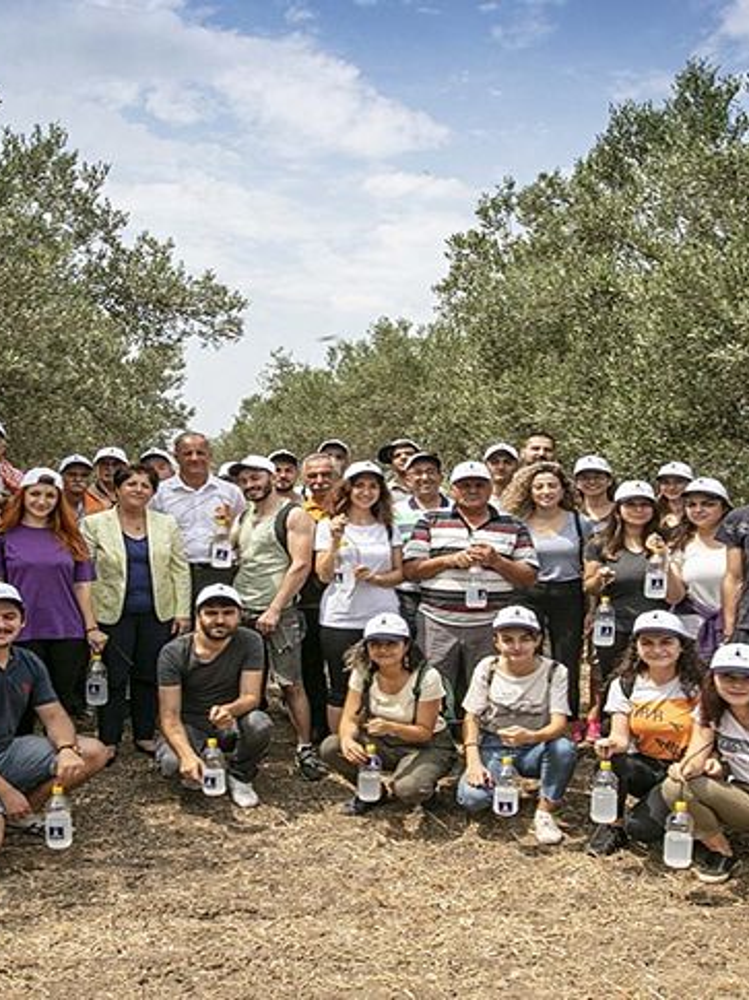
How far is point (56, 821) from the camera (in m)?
5.95
